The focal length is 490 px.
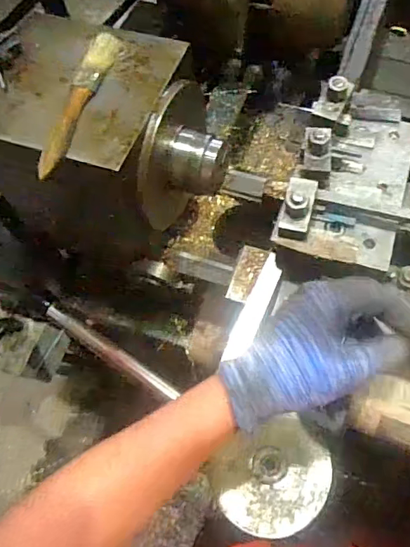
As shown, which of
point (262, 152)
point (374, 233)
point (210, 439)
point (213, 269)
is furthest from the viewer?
point (262, 152)

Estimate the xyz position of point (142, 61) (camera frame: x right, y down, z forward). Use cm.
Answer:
(-5.7, -19.4, 43.4)

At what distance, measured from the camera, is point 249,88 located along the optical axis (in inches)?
27.56

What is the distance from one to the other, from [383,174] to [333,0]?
27.0 cm

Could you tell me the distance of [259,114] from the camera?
0.777 m

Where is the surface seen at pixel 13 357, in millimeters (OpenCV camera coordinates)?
(-272, 116, 743)

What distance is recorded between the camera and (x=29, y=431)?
1.434 m

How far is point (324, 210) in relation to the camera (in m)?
0.460

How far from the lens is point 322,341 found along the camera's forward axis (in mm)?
303

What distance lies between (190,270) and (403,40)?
573 millimetres

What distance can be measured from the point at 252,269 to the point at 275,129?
0.353 m

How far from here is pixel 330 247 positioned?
43.3 cm

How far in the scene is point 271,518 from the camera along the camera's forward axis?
400 millimetres

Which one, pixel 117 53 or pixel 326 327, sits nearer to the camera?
pixel 326 327

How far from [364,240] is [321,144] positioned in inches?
3.91

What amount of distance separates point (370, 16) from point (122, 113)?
1.533 feet

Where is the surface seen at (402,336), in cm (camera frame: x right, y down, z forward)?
(13.0, 4.0, 32.1)

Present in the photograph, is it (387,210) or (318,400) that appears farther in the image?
(387,210)

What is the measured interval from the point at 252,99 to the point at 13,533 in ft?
2.162

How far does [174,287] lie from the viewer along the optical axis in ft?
1.831

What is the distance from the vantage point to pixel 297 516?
0.398 metres

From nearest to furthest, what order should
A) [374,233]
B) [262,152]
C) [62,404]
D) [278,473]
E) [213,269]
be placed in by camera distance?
[278,473] → [374,233] → [213,269] → [262,152] → [62,404]

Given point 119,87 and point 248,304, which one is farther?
point 248,304
